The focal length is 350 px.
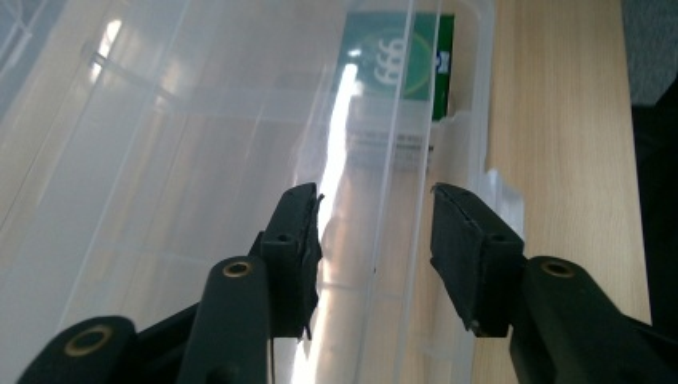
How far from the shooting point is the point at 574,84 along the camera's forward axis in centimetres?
28.4

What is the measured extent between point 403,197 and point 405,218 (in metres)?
0.017

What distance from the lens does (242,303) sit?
0.061m

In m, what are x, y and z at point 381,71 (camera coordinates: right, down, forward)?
(0.028, -0.080, 0.230)

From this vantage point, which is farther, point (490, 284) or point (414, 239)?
point (414, 239)

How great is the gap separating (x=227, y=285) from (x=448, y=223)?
58 millimetres

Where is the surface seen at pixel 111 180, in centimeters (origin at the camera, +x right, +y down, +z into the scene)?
(-22.1, -1.1, 33.3)

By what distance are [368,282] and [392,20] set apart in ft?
0.622

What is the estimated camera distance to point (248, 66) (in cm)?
34.7

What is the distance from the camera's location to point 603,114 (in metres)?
0.271

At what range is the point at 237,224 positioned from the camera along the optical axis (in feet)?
0.966

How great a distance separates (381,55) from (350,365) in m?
0.217

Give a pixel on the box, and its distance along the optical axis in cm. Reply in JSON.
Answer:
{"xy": [390, 199], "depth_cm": 27.8}

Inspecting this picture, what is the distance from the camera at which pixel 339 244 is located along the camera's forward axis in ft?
0.900

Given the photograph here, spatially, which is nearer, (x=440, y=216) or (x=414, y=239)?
(x=440, y=216)

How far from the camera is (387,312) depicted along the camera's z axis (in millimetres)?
253

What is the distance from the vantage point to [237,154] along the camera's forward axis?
316mm

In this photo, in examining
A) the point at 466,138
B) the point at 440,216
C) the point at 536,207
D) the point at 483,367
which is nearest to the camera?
the point at 440,216
